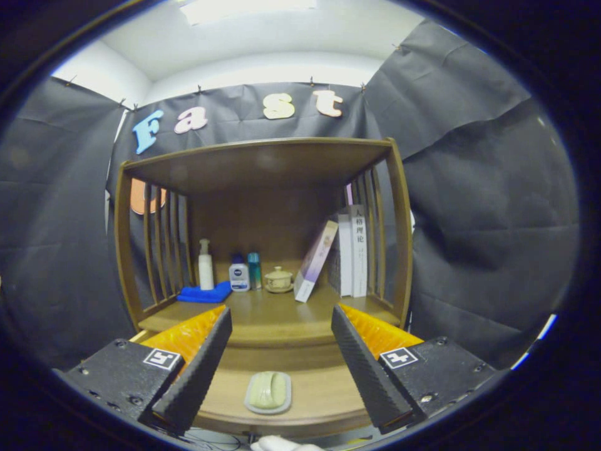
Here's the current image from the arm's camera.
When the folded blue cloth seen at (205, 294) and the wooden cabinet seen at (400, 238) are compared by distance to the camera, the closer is the wooden cabinet.
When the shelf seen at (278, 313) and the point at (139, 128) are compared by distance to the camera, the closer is the shelf seen at (278, 313).
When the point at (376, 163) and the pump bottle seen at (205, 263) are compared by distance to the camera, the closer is the point at (376, 163).
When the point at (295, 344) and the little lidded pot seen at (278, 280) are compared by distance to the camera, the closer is the point at (295, 344).
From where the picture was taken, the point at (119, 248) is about 258mm away.
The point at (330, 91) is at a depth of 1089mm.
